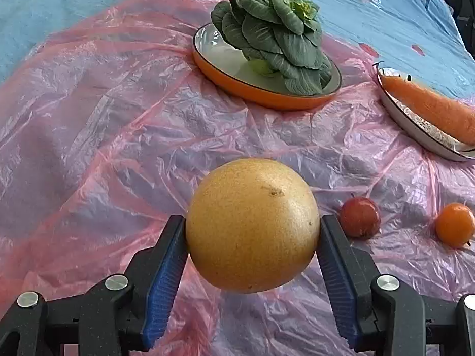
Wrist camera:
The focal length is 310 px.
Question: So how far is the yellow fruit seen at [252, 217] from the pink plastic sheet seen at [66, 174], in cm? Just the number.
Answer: 12.9

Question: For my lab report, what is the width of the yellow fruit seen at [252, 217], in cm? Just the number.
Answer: 4.7

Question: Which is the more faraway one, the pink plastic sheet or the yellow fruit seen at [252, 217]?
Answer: pink plastic sheet

